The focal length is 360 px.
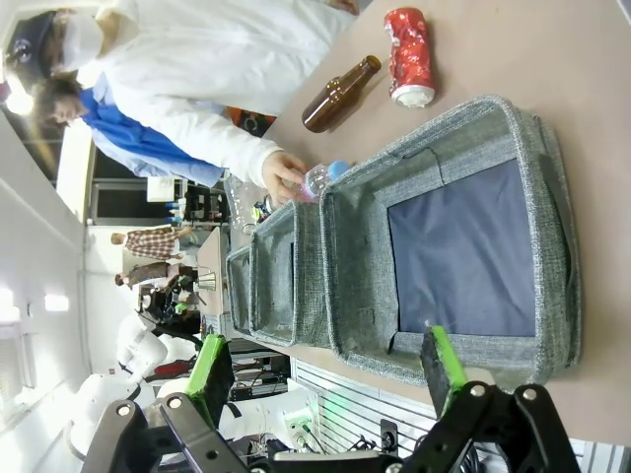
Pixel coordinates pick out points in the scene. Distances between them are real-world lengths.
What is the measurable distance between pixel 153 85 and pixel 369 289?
63.2cm

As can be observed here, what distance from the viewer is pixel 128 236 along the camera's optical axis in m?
4.845

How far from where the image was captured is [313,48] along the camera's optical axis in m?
0.677

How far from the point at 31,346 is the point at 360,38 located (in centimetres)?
356.6

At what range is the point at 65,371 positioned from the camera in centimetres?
332.1

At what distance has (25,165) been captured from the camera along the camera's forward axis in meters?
2.624

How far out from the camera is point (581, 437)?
21.1 centimetres

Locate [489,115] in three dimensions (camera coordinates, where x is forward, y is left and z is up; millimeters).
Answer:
(248, -138, 102)

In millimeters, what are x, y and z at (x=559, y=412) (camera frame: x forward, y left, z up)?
(236, -214, -149)

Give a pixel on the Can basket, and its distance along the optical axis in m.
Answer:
(552, 197), 0.214 m

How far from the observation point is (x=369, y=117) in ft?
1.673

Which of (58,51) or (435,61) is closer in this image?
(435,61)

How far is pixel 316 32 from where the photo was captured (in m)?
0.648

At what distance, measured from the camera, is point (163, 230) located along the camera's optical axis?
5075mm

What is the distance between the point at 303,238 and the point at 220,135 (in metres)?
0.354

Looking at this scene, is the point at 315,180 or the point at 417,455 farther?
the point at 315,180

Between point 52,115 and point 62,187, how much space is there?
4.343 m

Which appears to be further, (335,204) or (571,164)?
(335,204)
